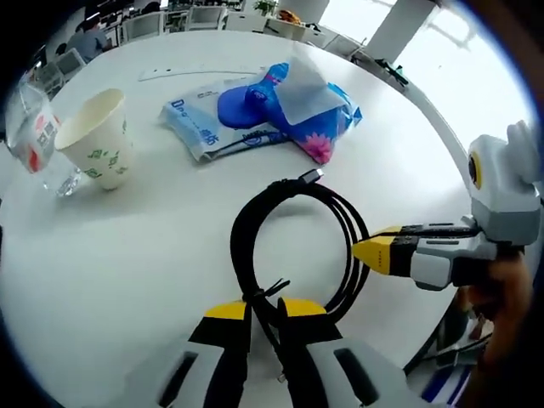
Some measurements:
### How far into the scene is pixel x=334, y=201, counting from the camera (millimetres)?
169 mm

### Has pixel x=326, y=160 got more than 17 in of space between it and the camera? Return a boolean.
false

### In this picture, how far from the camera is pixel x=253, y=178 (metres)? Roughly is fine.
0.17 m

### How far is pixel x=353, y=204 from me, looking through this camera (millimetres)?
200 mm

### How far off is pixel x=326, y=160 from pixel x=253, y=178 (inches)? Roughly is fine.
4 in

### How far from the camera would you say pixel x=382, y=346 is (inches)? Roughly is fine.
6 in

